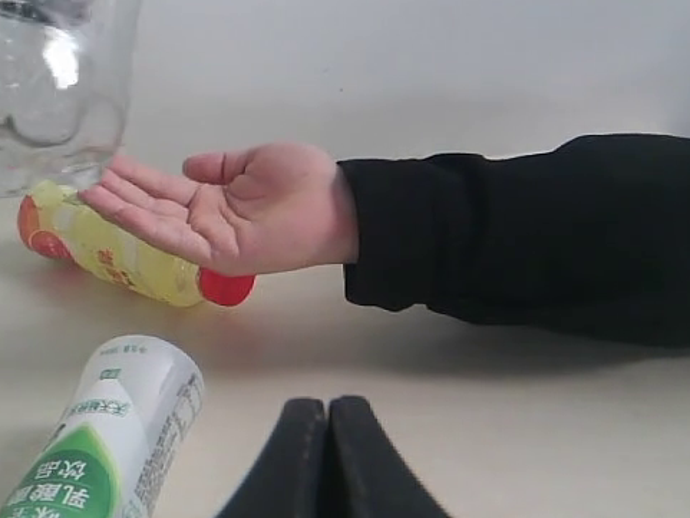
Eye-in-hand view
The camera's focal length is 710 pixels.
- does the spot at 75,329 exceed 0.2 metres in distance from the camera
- Yes
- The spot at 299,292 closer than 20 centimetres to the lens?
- No
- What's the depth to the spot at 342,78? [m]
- Estimated at 0.648 metres.
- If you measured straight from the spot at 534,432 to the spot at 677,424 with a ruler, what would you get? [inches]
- I'd say 3.0 inches.
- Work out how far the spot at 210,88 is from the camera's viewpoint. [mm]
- The spot at 210,88 sits about 637 millimetres away.
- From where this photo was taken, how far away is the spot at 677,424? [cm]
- That's 39.0 centimetres.
